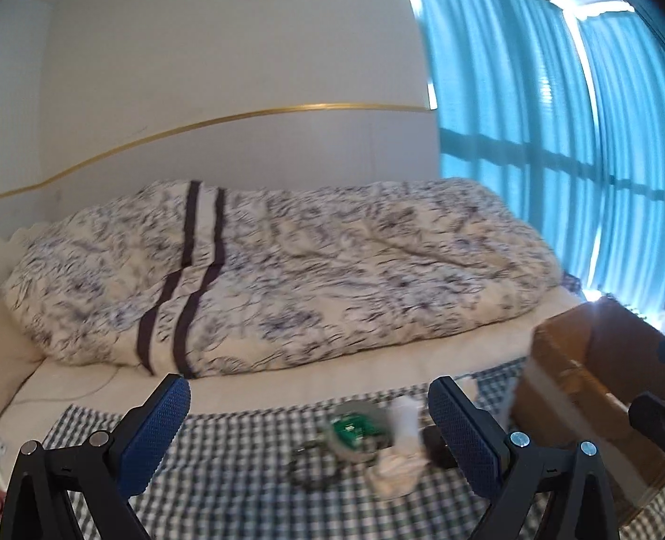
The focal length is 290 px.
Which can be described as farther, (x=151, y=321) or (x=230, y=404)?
(x=151, y=321)

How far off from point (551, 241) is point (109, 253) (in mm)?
2387

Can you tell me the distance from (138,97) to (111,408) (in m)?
1.297

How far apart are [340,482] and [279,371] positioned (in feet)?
0.828

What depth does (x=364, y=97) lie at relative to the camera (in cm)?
111.2

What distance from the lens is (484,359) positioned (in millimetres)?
463

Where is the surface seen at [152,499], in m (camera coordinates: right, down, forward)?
(-0.224, 0.288, 0.228)

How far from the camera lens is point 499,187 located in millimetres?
1387

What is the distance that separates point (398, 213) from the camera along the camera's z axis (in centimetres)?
78.2

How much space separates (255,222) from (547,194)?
5.857 ft

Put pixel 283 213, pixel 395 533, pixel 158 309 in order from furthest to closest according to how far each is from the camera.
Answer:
1. pixel 283 213
2. pixel 158 309
3. pixel 395 533

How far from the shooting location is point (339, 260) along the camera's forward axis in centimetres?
74.4

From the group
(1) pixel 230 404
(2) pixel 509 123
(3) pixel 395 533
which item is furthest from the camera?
(2) pixel 509 123

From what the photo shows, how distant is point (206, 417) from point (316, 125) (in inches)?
44.62

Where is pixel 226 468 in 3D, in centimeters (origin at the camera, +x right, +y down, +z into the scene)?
(-13.4, 25.6, 29.5)

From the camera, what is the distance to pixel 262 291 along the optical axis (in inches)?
25.09

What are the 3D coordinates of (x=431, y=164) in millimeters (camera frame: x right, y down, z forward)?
(470, -500, 1249)

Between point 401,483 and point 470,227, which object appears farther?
point 470,227

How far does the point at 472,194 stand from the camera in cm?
80.4

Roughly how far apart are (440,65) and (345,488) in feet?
5.448

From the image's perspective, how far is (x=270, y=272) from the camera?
73.3 cm

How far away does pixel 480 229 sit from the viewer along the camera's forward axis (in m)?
0.717

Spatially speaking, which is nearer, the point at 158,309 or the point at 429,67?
the point at 158,309
